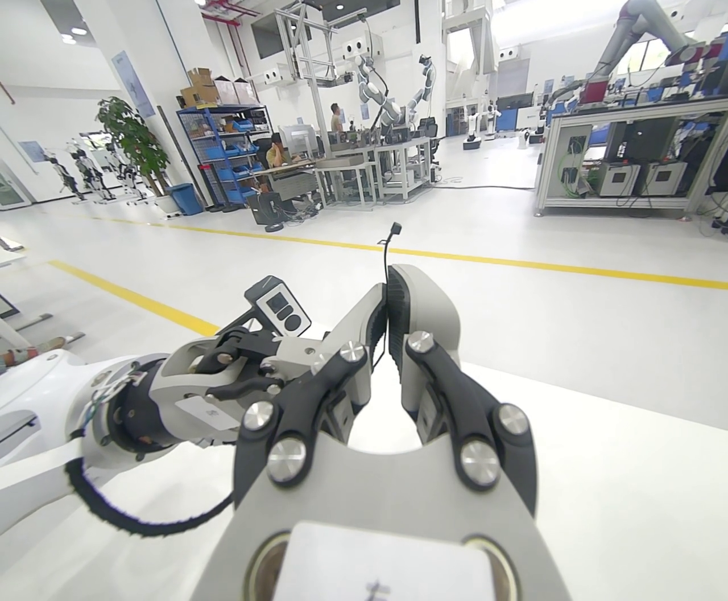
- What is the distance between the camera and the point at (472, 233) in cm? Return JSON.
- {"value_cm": 265}
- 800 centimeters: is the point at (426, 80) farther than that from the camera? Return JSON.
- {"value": false}
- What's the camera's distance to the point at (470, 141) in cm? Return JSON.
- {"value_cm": 602}
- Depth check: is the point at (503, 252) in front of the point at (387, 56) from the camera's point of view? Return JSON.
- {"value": true}
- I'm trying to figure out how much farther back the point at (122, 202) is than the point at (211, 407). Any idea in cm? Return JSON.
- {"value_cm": 531}
